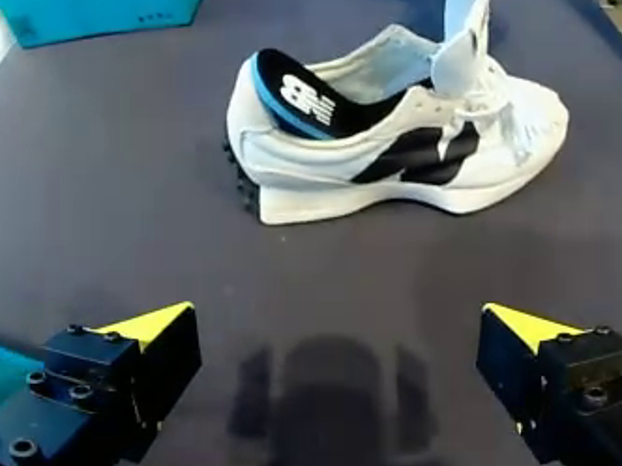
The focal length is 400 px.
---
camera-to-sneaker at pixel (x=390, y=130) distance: 22.6 cm
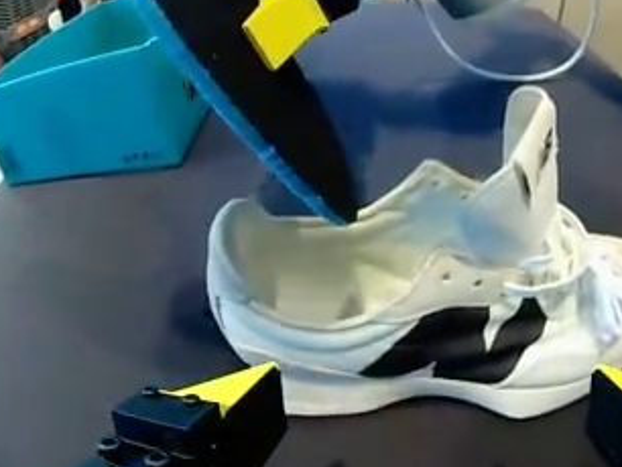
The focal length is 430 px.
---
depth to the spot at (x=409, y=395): 23.3 cm
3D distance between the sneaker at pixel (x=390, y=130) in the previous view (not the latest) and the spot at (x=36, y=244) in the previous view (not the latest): 32.4 cm
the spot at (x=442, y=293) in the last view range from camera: 17.8 cm
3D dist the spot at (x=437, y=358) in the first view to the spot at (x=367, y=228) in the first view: 11.2 cm
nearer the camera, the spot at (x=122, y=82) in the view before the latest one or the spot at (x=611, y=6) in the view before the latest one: the spot at (x=122, y=82) in the view before the latest one
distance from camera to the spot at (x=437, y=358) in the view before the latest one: 26.1 cm
